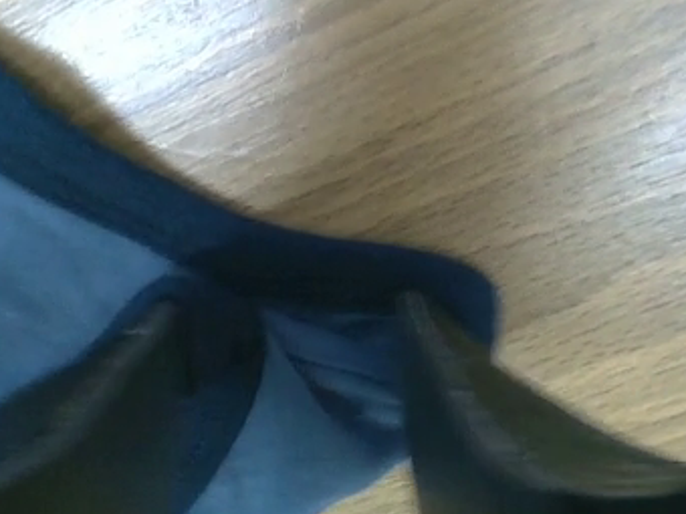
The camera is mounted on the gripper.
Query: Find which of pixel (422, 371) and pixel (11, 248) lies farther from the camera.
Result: Pixel (11, 248).
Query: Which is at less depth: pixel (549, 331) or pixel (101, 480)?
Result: Pixel (101, 480).
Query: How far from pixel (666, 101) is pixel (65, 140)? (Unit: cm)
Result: 10.7 cm.
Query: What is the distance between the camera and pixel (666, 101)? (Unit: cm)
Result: 13.1 cm.
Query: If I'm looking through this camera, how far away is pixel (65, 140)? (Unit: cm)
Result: 14.8 cm.
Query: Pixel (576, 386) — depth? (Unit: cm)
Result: 15.6 cm.
